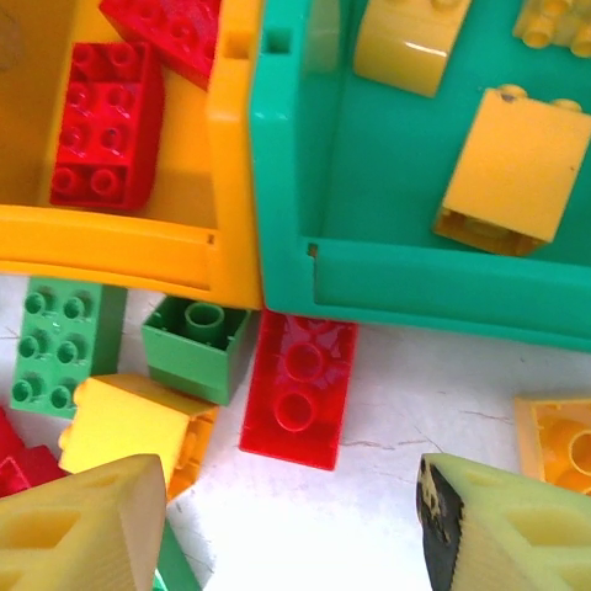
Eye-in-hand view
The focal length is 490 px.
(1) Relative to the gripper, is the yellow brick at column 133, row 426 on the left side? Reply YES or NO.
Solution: YES
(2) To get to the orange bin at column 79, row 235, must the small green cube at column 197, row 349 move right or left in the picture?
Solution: left
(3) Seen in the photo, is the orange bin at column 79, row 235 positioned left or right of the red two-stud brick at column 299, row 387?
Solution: left
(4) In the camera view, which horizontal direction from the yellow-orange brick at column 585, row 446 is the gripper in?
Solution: left
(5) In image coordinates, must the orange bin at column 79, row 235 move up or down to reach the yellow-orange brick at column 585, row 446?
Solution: down
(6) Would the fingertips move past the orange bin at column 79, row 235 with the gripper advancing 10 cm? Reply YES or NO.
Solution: YES
